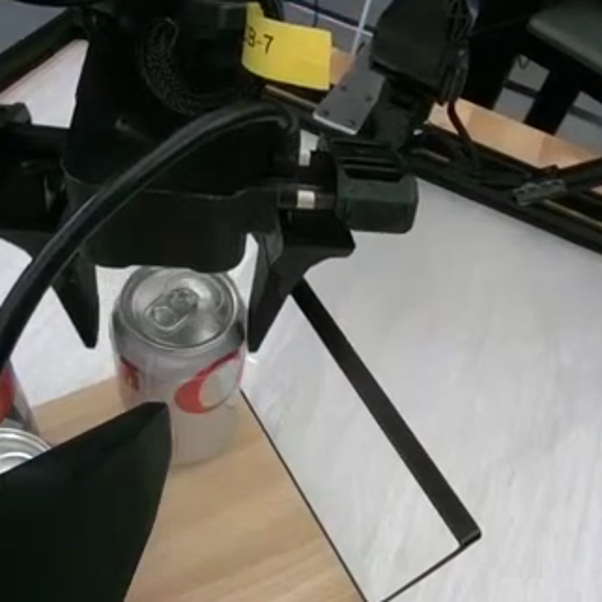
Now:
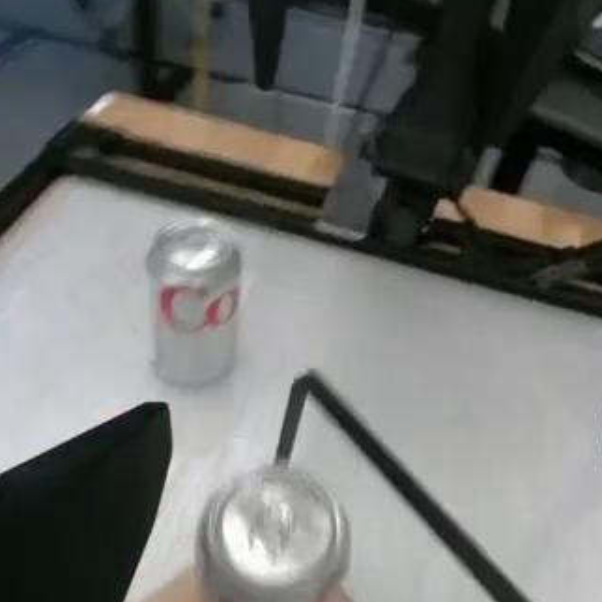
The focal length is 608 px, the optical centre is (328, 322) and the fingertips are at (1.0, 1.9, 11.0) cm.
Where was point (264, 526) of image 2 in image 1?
[172, 299]
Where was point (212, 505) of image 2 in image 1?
[128, 283]
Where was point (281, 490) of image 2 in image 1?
[195, 277]
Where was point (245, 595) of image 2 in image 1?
[143, 349]
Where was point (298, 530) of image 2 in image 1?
[203, 303]
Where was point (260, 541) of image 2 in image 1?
[165, 309]
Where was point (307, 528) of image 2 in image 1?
[213, 303]
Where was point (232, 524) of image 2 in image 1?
[144, 295]
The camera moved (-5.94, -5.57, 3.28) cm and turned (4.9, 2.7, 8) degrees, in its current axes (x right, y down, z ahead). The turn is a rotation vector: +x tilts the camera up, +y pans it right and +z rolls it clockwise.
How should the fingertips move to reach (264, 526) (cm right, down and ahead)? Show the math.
Match in image 1: (172, 299)
Lens distortion: small
Without the rotation = (172, 299) rotated by (-4.9, -2.7, -8) degrees = (143, 375)
Parallax in y = 375 - 526 = -151 px
Pixels from centre = 375 - 322 = 53 px
Depth = (focal length * move down - pixels from centre * move ahead) / parallax = (608 * (-5.57) - 53 * 3.28) / (-151) = (-3386.56 - 173.84) / (-151) = -3560.4 / (-151) = 23.6 cm
Right of the camera = (x - centre x) * depth / focal length = (264 - 328) * 23.6 / 608 = -2.5 cm
Down from the camera = (y - centre y) * depth / focal length = (526 - 322) * 23.6 / 608 = 7.9 cm
Offset = (right, down, depth) - fingertips = (-2.5, 7.9, 23.6) - (1.0, 1.9, 11.0) = (-3.5, 6.0, 12.6) cm
Between the fingers? no
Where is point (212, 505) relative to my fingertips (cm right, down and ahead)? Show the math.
Match in image 1: (128, 283)
Lens distortion: small
Without the rotation = (128, 283) rotated by (-4.9, -2.7, -8) degrees = (96, 365)
Parallax in y = 365 - 505 = -140 px
Pixels from centre = 365 - 322 = 43 px
Depth = (focal length * move down - pixels from centre * move ahead) / parallax = (608 * (-5.57) - 43 * 3.28) / (-140) = (-3386.56 - 141.04) / (-140) = -3527.6 / (-140) = 25.2 cm
Right of the camera = (x - centre x) * depth / focal length = (212 - 328) * 25.2 / 608 = -4.8 cm
Down from the camera = (y - centre y) * depth / focal length = (505 - 322) * 25.2 / 608 = 7.6 cm
Offset = (right, down, depth) - fingertips = (-4.8, 7.6, 25.2) - (1.0, 1.9, 11.0) = (-5.8, 5.7, 14.2) cm
Between the fingers? no
